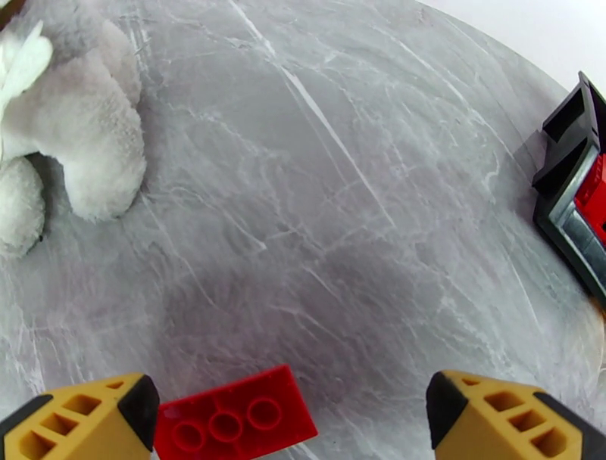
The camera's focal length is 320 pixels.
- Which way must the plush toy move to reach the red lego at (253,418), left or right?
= right
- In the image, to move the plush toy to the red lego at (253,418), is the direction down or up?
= down
